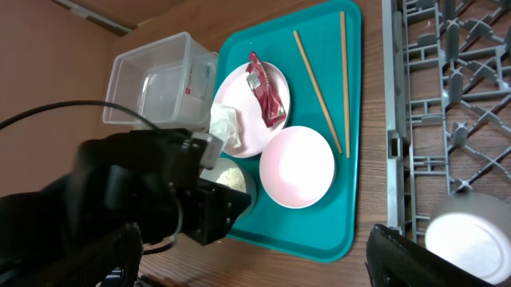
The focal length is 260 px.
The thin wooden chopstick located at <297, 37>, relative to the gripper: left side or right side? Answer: right
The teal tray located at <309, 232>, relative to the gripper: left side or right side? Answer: right
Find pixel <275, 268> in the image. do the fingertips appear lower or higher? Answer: higher
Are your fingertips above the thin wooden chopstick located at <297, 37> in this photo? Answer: no
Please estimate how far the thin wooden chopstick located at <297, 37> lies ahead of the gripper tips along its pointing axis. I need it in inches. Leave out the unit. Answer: 16.8
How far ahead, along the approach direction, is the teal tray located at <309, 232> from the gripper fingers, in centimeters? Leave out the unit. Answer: 23.1
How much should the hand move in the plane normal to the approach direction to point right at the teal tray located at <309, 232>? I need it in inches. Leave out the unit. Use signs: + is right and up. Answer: 3.3, -8.6
